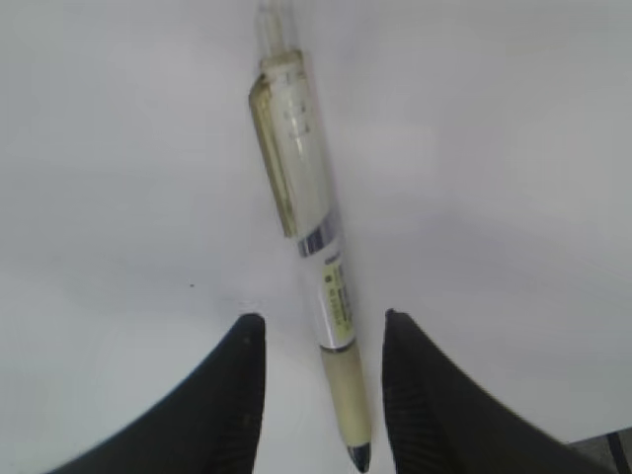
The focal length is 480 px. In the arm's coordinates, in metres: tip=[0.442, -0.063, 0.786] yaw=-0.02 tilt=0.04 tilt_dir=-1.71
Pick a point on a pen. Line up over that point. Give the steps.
Pen: at (311, 268)
Spot straight below the gripper: (325, 306)
Gap right in the image ≈ -0.004 m
Gap up in the image ≈ 0.011 m
Image right, in the arm's axes = (cos(yaw), sin(yaw)) = (cos(-0.02), sin(-0.02)) = (1.000, -0.020)
Image up, in the arm's axes = (-sin(yaw), cos(yaw)) = (0.020, 1.000)
Move = gap right × image right + gap up × image up = -0.004 × (1.000, -0.020) + 0.011 × (0.020, 1.000) = (-0.004, 0.011) m
Goal = tip + move = (0.442, -0.063) + (-0.004, 0.011) = (0.438, -0.052) m
Length of the move = √((-0.004)² + 0.011²) = 0.012 m
Lined up before moving (within 0.02 m)? 0.012 < 0.02, so yes
